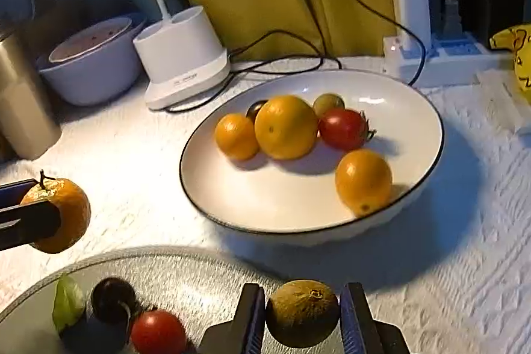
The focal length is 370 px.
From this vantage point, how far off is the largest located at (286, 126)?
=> 23.4 centimetres
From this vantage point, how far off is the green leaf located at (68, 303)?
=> 20.2 centimetres
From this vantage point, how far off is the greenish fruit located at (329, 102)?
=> 26.6 centimetres
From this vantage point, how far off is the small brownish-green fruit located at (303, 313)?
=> 11.5 centimetres
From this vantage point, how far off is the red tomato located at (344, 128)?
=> 24.1 centimetres
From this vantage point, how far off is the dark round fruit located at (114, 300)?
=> 17.9 centimetres
